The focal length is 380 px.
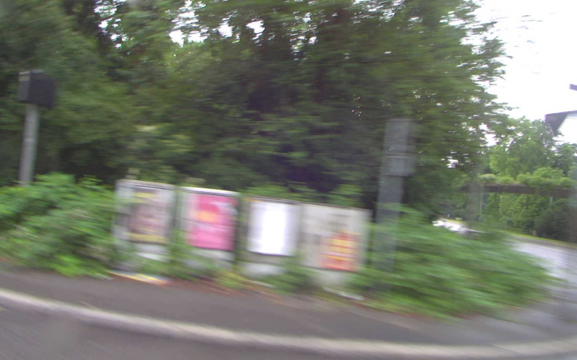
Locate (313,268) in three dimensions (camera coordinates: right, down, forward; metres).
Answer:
(0.43, 1.49, 6.50)

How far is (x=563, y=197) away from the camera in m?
60.9

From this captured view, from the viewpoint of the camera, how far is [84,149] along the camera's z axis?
882 cm

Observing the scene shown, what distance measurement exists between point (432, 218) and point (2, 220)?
1494 inches

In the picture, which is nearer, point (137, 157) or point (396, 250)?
point (396, 250)

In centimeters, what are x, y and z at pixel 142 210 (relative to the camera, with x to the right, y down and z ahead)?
(-234, 47, 598)

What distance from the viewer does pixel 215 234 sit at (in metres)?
6.23

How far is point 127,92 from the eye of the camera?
1451 centimetres

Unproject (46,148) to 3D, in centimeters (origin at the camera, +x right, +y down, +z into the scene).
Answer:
(-542, -68, 837)

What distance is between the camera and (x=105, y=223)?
5.73 meters

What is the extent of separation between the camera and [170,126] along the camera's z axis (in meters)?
10.1

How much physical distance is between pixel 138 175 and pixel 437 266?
22.6 feet

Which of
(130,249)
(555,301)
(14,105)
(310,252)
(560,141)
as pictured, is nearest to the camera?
(130,249)

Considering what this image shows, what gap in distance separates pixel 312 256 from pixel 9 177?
6899mm

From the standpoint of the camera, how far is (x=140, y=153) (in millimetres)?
9187

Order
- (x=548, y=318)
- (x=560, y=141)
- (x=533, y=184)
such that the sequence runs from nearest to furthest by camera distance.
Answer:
(x=548, y=318) < (x=560, y=141) < (x=533, y=184)

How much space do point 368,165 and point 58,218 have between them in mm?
9720

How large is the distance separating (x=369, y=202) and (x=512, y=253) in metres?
23.0

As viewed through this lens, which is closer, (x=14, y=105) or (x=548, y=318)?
(x=548, y=318)

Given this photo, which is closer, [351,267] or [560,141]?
[351,267]

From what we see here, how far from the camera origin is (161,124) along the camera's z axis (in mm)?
10804

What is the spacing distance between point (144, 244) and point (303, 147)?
19.5ft

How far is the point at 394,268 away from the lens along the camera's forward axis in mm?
6862
